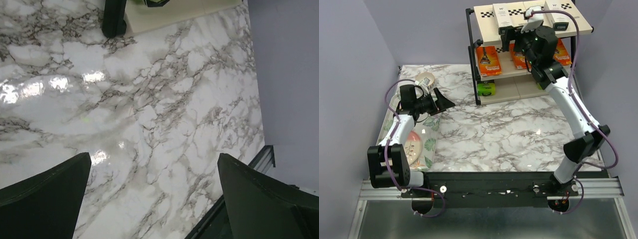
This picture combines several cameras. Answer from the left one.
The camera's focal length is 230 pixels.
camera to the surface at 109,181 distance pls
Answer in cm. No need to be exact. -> 32cm
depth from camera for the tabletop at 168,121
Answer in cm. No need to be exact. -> 42cm
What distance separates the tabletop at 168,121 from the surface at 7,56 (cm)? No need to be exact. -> 26cm
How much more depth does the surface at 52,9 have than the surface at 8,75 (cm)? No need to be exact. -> 4cm
